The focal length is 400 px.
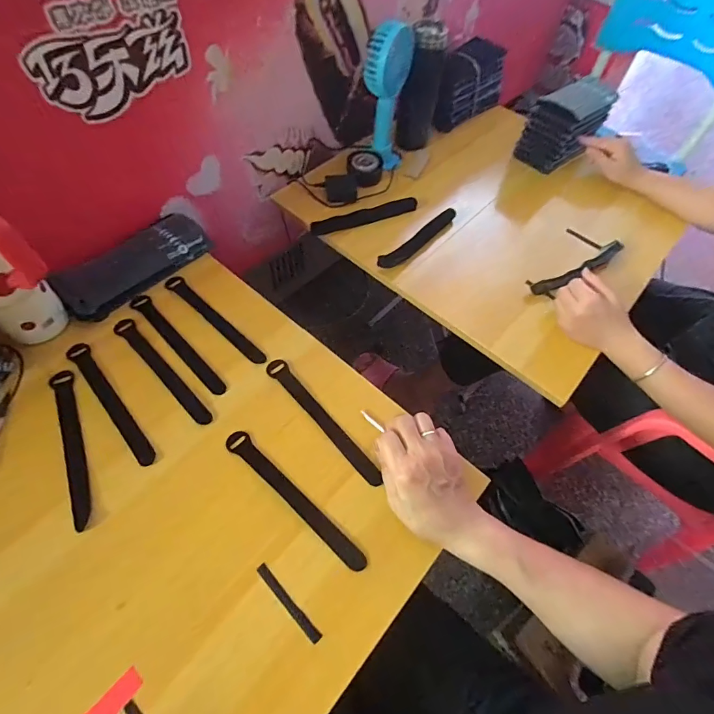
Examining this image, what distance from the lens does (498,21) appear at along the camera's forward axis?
1.428 m

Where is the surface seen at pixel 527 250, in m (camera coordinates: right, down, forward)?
(0.330, -0.206, 0.781)

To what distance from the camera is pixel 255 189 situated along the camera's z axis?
2.453 ft

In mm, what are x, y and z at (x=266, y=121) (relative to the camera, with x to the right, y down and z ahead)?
(-150, -389, 666)

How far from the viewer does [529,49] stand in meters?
1.418

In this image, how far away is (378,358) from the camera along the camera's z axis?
1152mm

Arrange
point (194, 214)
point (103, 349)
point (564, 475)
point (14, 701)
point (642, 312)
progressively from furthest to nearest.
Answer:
point (564, 475)
point (642, 312)
point (194, 214)
point (103, 349)
point (14, 701)

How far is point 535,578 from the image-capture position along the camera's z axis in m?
0.368

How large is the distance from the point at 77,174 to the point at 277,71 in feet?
1.073

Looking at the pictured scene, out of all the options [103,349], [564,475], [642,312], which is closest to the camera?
[103,349]

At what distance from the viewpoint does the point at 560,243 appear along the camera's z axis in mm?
757

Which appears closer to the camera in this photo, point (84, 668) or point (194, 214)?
point (84, 668)

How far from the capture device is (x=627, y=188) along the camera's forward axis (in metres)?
0.772

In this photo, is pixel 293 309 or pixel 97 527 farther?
pixel 293 309

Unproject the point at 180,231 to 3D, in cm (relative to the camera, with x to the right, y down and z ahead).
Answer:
(-26.8, -19.0, 61.1)

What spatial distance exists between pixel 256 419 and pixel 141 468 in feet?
0.426

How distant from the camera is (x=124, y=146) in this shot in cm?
57.6

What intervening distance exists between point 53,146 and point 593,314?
75.3cm

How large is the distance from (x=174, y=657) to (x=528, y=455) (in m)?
0.981

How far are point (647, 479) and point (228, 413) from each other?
2.333 ft

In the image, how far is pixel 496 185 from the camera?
33.45 inches

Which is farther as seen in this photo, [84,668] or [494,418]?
[494,418]

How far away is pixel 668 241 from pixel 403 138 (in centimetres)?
53.1
